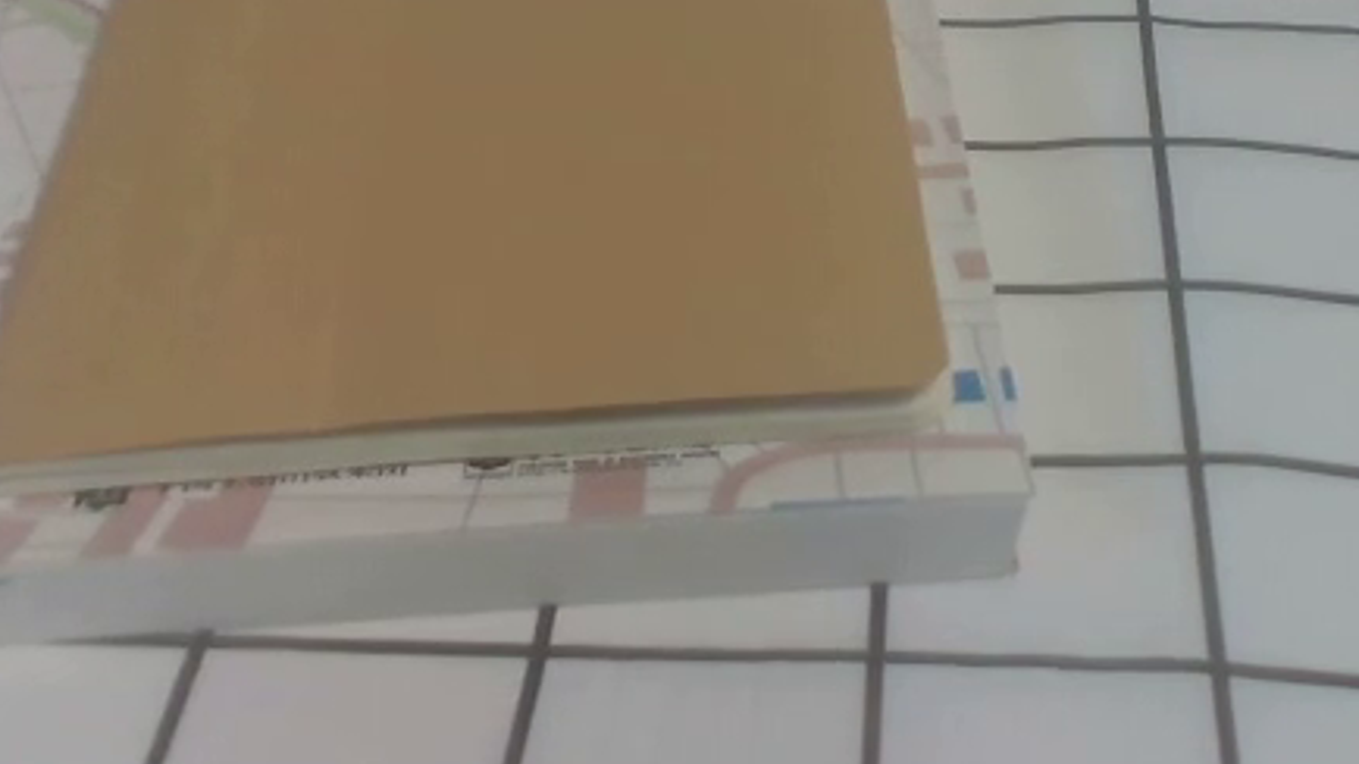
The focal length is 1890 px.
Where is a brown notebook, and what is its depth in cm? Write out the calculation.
Pixel: (486, 142)
Opposite edges: (72, 119), (894, 60)
Span in pixels = √((894 - 72)² + (119 - 60)²) = 824 px
Real span ≈ 14.1 cm
Depth = focal length · real span / span in pixels = 1890 · 14.1 / 824 = 32.3 cm
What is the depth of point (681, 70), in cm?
32.7
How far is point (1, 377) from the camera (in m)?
0.281
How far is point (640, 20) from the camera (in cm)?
33.7
